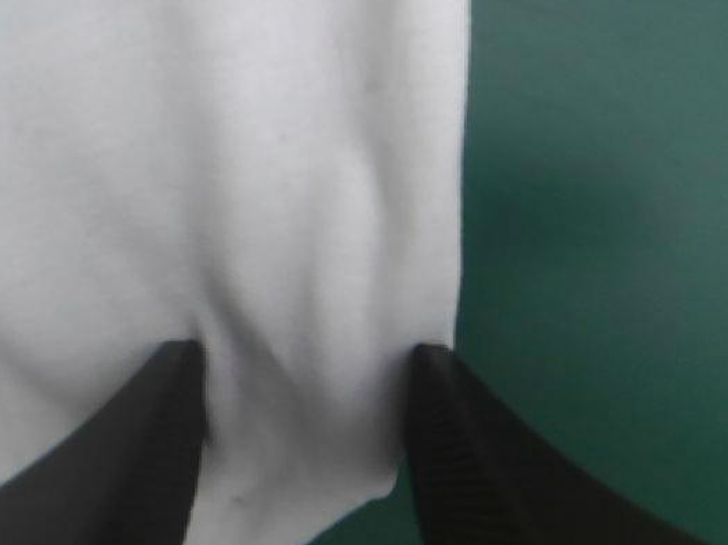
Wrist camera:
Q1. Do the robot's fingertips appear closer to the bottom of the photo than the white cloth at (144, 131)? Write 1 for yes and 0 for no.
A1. 1

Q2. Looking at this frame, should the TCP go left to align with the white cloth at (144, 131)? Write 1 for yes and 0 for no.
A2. 1

